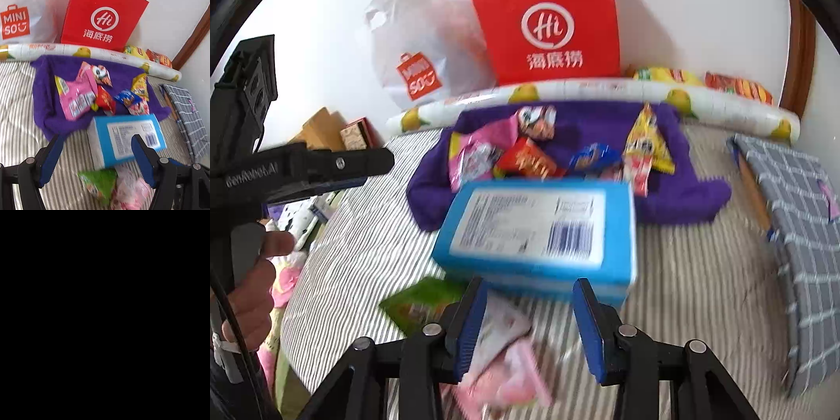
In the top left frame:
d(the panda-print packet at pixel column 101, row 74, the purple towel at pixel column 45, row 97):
14 cm
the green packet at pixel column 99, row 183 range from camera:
16 cm
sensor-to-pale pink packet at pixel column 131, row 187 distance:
18 cm
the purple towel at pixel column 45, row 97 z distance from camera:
22 cm
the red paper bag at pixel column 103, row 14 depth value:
28 cm
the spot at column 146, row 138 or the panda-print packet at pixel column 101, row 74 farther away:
the panda-print packet at pixel column 101, row 74
